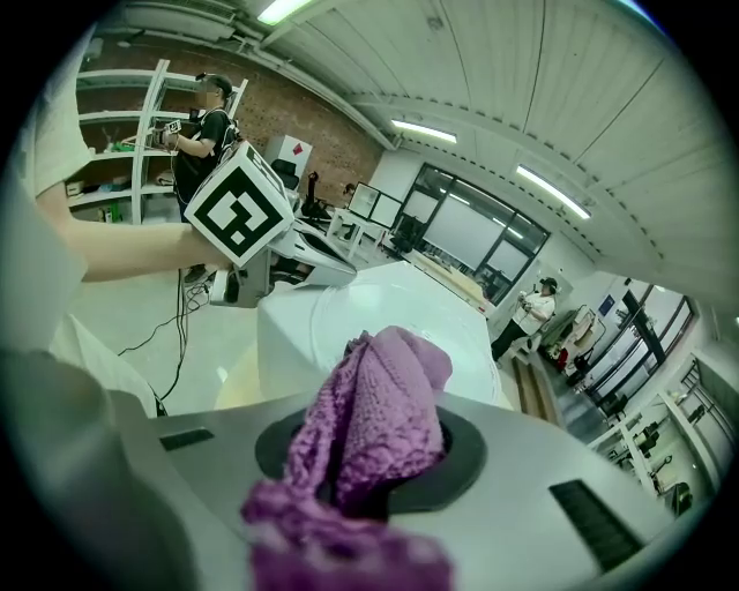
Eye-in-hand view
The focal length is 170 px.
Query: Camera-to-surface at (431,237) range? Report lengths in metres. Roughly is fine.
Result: The camera is 4.3 metres from the surface at (431,237).
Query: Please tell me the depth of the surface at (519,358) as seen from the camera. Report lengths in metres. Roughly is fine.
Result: It's about 2.9 metres away.
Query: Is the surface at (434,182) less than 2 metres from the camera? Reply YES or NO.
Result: NO.
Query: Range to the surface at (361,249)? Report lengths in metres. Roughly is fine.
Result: I'd estimate 3.7 metres.
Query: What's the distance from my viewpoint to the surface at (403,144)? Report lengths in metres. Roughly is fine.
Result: Maybe 3.7 metres.
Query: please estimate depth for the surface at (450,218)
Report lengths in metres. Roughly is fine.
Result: About 4.0 metres from the camera.
